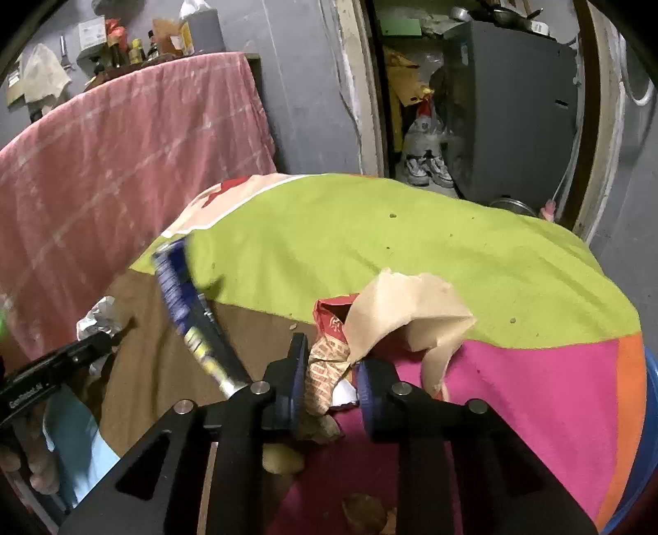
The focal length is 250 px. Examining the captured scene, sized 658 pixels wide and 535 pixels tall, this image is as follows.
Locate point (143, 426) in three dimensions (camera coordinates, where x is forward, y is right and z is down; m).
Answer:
(0.099, -0.108, 0.089)

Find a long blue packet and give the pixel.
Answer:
(185, 301)

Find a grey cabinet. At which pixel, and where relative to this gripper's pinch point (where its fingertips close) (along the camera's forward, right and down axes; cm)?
(513, 115), offset (44.9, 66.8, -60.2)

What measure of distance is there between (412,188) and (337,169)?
1.427 feet

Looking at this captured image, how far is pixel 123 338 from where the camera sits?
153mm

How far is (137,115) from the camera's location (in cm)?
21.6

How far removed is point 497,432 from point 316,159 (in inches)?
26.17

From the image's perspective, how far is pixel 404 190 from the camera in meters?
0.23

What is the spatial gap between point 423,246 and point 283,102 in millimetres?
554

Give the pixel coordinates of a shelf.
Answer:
(129, 69)

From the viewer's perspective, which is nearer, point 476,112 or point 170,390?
point 170,390

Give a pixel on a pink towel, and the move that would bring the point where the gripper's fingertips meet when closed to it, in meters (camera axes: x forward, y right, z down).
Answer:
(123,165), offset (0.094, -0.262, -0.177)

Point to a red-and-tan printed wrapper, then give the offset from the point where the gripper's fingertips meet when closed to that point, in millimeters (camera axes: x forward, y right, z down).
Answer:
(329,350), offset (-24, 0, -4)

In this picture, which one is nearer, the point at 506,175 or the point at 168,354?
the point at 168,354

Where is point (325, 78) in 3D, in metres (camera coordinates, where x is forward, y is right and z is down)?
(0.449, -0.003, -0.445)

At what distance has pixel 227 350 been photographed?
0.422 ft

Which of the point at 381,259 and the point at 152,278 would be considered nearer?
the point at 381,259

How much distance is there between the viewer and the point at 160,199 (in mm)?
293

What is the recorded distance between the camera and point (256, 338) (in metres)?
0.15

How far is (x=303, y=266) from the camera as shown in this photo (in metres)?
0.18

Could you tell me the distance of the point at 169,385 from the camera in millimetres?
123

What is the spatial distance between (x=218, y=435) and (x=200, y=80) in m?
0.48
